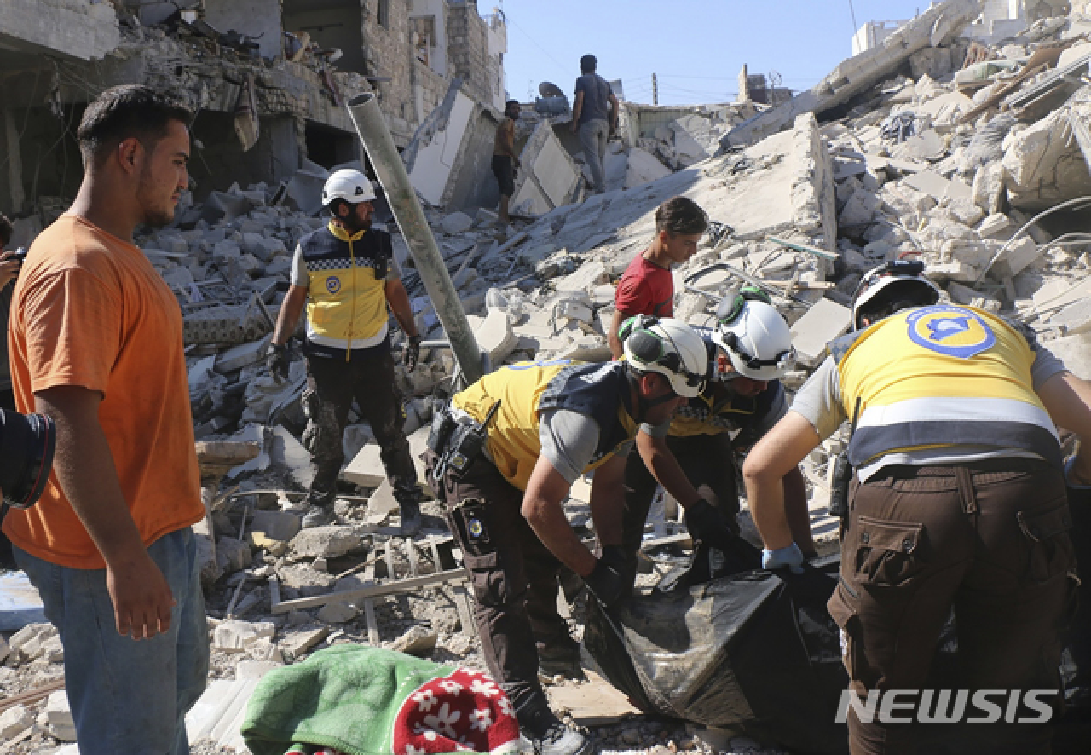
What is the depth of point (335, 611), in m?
3.738
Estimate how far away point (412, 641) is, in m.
3.340
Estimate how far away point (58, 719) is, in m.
2.787
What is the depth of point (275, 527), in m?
4.641
